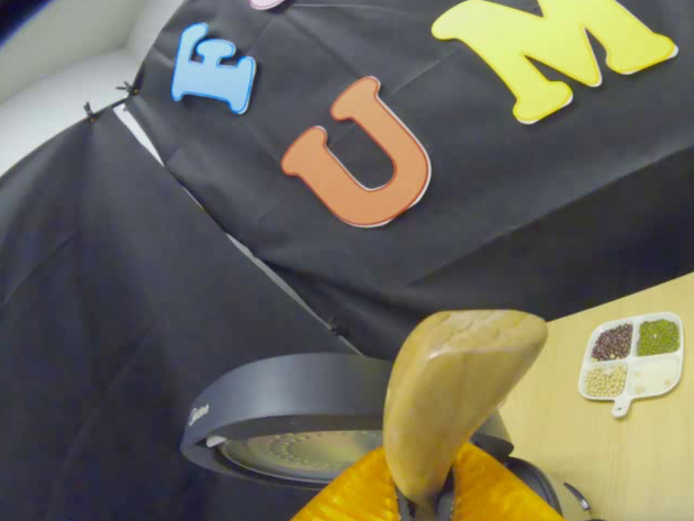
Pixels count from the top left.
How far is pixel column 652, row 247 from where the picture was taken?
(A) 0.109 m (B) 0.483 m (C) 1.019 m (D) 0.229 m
(B) 0.483 m

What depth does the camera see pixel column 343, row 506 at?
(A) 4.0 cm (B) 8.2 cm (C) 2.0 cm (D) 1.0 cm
(B) 8.2 cm

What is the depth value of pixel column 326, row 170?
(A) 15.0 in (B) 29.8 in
(B) 29.8 in

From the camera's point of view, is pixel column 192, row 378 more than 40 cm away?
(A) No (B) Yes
(B) Yes

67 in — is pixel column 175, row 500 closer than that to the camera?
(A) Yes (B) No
(A) Yes

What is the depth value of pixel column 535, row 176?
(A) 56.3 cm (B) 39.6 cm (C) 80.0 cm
(A) 56.3 cm

